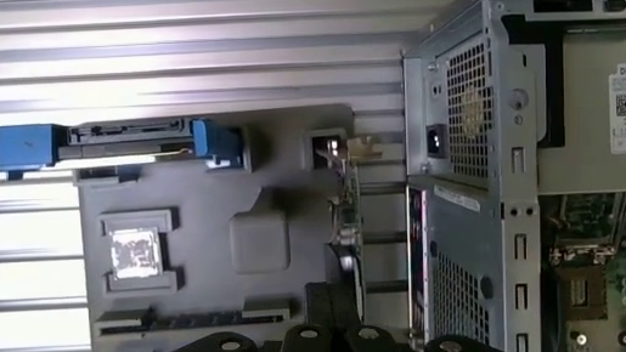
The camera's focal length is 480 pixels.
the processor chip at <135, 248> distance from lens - 36.2 cm
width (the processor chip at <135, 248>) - 3.6 cm
